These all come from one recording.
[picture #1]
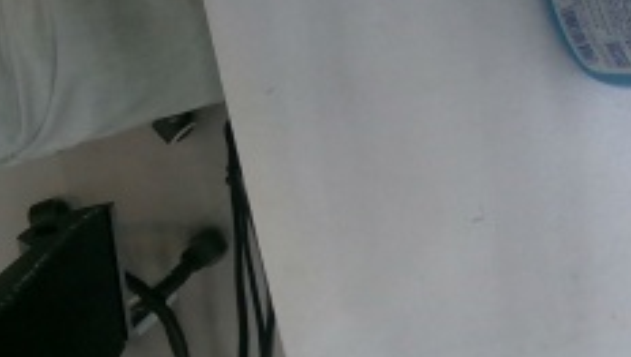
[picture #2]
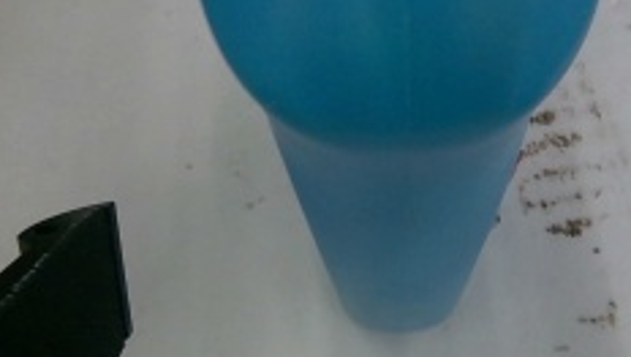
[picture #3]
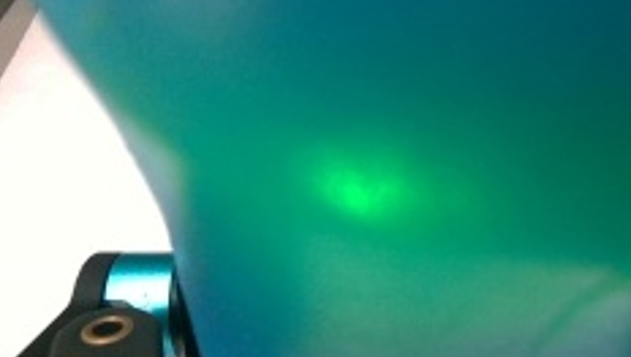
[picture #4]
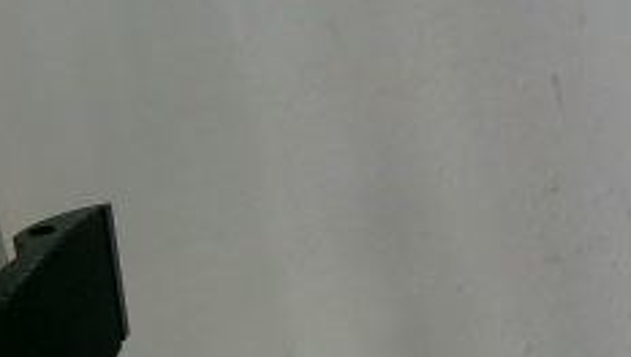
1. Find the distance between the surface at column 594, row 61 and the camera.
Roughly 23.3 centimeters from the viewpoint.
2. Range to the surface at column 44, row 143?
Estimated at 24.9 centimeters.
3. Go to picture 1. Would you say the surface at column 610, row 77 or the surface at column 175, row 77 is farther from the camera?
The surface at column 175, row 77 is deeper.
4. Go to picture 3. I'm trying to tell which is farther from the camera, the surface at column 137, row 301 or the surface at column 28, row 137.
The surface at column 28, row 137.
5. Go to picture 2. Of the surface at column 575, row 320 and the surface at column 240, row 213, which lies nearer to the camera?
The nearer one is the surface at column 575, row 320.
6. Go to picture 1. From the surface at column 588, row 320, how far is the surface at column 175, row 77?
About 29.5 centimeters, straight-line.
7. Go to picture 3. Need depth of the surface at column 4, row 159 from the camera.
26.1 centimeters or so.
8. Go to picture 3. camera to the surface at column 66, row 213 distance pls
That's 24.1 centimeters.
